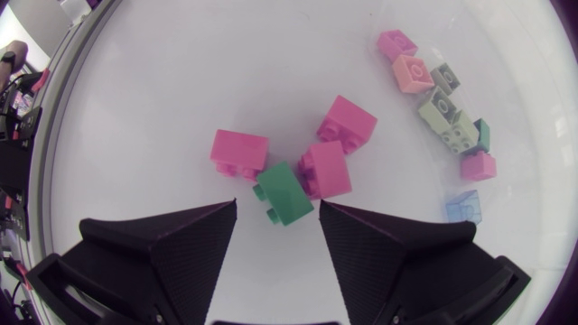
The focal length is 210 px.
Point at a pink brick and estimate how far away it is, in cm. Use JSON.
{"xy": [348, 125], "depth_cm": 12.3}
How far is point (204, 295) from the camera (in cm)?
7.0
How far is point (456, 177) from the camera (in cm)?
14.9
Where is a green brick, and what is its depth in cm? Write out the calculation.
Location: (277, 189)
Edges: (266, 171), (296, 220)
Span in pixels = √((296 − 266)² + (220 − 171)²) = 57 px
Real span ≈ 3.1 cm
Depth = focal length × real span ÷ span in pixels = 210 × 3.1 ÷ 57 = 11.4 cm
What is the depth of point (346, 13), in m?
0.198
